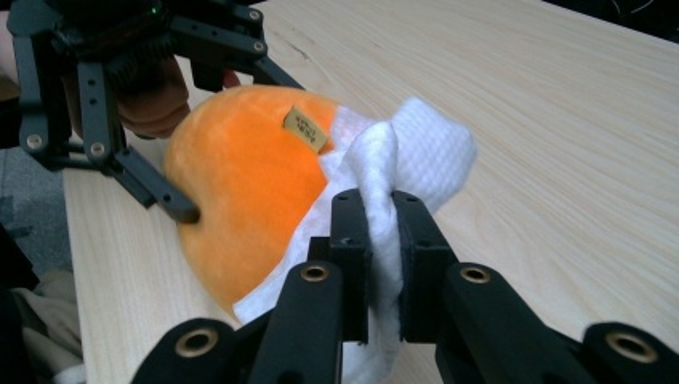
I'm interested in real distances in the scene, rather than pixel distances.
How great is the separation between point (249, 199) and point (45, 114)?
0.307ft

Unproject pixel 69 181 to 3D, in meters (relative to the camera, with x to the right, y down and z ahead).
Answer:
(-0.221, -0.008, 0.284)

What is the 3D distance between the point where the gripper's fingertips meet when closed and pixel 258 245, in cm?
4.2

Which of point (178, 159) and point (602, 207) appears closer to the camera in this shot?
point (178, 159)

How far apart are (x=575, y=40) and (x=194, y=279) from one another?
46.6 centimetres

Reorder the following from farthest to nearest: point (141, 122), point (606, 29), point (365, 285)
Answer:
point (606, 29) → point (141, 122) → point (365, 285)

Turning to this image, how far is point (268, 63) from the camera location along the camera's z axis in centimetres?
18.7

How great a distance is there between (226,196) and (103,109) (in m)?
0.070

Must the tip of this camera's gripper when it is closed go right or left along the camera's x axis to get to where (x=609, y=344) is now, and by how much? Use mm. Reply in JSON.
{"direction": "right", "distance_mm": 31}

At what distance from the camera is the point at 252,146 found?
0.137 meters

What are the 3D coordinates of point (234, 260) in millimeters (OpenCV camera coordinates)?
(-43, 28, 142)

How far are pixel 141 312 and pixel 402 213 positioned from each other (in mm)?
188

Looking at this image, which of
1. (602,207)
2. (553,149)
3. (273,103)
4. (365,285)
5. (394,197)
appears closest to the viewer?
(365,285)

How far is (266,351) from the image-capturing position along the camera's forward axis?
48mm

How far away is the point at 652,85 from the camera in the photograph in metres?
0.329

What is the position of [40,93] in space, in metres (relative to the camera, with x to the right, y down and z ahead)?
(-0.126, -0.041, 0.145)

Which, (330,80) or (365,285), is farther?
(330,80)

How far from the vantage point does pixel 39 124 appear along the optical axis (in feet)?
0.467

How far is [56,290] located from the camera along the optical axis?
333 millimetres

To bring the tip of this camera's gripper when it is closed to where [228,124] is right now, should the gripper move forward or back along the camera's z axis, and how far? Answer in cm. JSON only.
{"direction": "forward", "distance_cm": 2.9}

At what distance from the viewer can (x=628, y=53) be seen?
372 mm

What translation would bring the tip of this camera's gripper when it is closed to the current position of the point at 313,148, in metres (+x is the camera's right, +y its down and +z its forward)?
(-0.019, -0.024, 0.023)

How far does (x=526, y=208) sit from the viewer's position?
23.9 centimetres

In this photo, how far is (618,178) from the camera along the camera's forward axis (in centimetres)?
25.3

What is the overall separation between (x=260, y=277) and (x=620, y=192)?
0.258 m

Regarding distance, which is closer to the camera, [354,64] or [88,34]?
[88,34]

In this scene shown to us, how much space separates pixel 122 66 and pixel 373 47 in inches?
12.05
